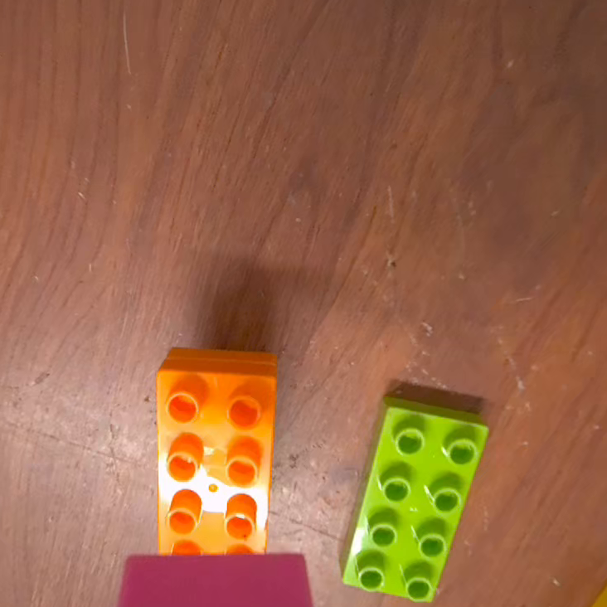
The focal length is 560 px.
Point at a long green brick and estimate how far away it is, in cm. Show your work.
Location: (429, 440)
Endpoints: (394, 593), (438, 408)
Size in pixels = √((438 − 394)² + (593 − 408)²) = 190 px
Physical size ≈ 6.4 cm
Distance = focal length × physical size ÷ size in pixels = 560 × 6.4 ÷ 190 = 18.9 cm
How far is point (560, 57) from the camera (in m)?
0.152
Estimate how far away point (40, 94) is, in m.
0.170
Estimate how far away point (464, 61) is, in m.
0.155
